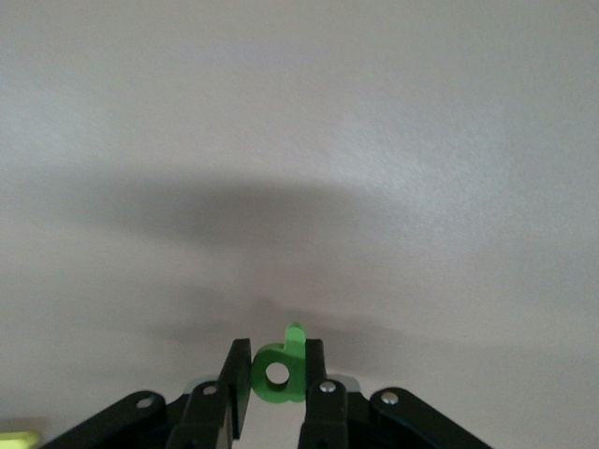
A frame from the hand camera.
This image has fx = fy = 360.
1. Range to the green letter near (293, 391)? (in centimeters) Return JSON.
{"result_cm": 14.9}
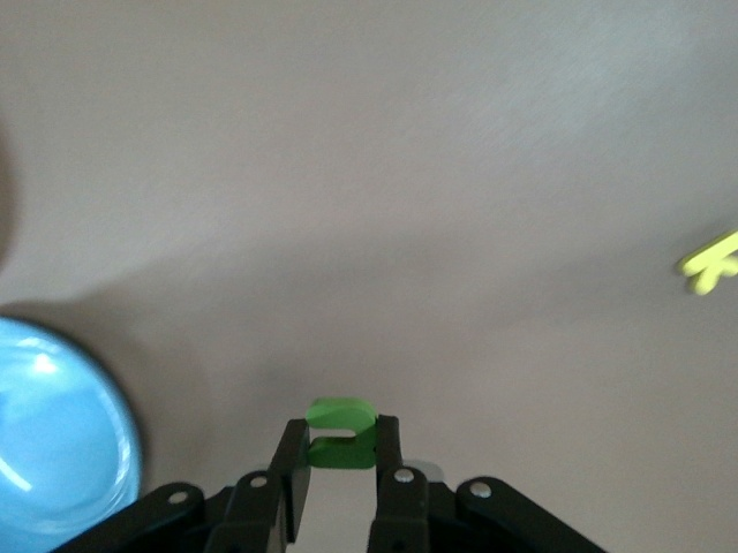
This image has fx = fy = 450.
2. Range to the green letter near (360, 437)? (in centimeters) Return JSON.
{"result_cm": 15.0}
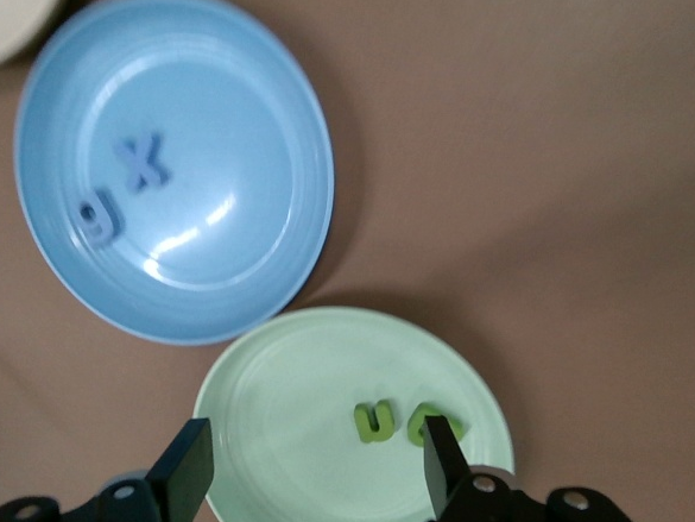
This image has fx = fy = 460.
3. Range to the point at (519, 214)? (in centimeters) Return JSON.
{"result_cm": 25.8}
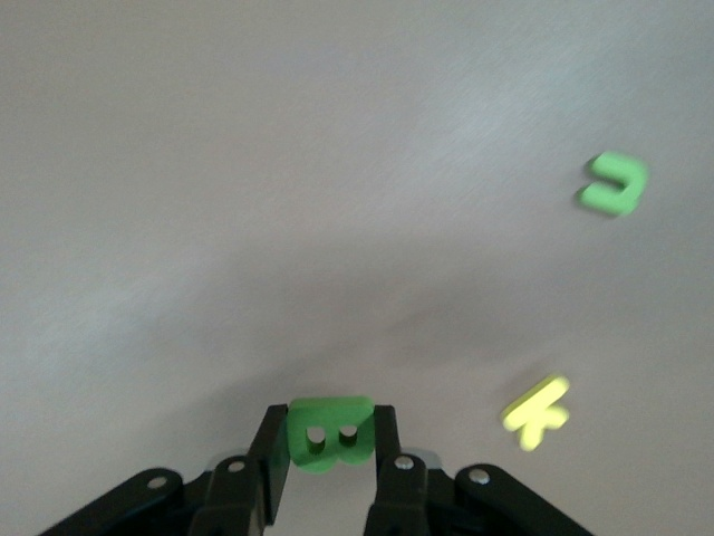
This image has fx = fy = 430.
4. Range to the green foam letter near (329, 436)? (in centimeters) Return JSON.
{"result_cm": 14.7}
